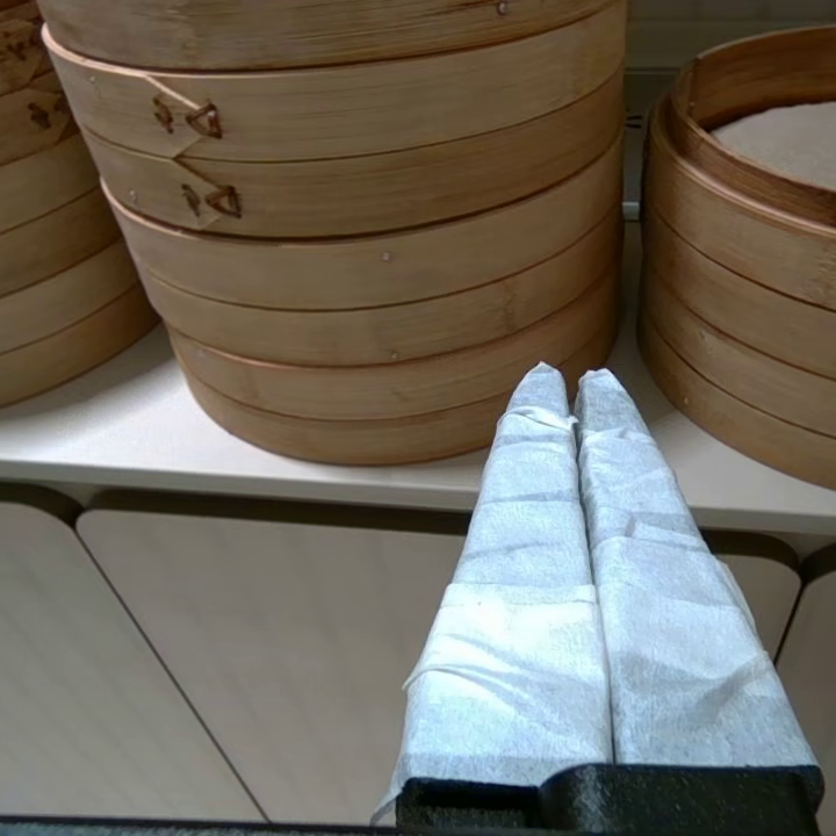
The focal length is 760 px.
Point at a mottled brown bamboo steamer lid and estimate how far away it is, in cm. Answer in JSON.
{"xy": [138, 33], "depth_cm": 26.8}
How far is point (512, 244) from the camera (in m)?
0.332
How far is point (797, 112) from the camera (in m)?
0.430
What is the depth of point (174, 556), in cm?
46.7
